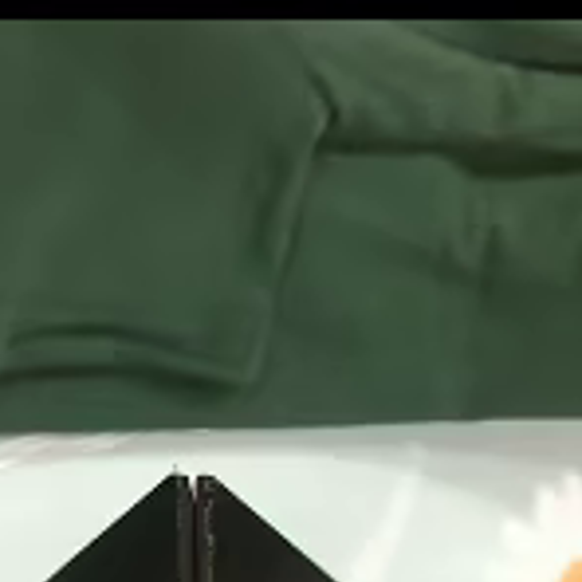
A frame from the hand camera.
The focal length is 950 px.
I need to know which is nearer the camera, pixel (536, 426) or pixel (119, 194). pixel (119, 194)
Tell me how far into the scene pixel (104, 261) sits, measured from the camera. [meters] around 0.292 metres
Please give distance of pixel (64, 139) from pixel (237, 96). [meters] around 0.064 metres
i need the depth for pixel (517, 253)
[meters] around 0.396 metres
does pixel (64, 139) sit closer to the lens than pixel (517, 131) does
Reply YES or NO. YES
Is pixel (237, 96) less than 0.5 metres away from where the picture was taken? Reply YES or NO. YES
